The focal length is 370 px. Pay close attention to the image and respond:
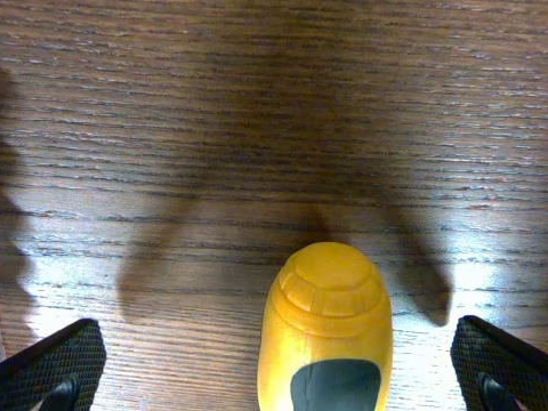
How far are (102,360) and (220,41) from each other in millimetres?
84

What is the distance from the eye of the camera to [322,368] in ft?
0.227

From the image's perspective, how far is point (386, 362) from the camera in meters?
0.073

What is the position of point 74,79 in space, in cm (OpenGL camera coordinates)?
(-4.3, 2.8, -8.1)

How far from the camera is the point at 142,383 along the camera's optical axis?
0.114m

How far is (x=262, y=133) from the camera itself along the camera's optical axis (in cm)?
8.3

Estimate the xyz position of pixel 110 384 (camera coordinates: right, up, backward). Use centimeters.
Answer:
(-5.0, -5.5, -11.4)

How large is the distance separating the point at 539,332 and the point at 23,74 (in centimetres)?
14.5

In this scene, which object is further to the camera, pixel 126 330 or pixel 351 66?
pixel 126 330

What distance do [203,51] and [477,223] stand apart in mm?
75

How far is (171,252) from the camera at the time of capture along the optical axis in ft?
0.315

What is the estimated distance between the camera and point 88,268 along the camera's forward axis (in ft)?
0.324

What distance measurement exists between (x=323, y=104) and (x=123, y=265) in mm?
65

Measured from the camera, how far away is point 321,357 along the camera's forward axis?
0.069 metres

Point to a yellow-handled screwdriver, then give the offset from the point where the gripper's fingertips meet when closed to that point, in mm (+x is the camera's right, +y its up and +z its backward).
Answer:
(325, 332), offset (9, 10, 27)

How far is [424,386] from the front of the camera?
0.359 ft

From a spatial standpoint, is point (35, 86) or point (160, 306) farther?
point (160, 306)
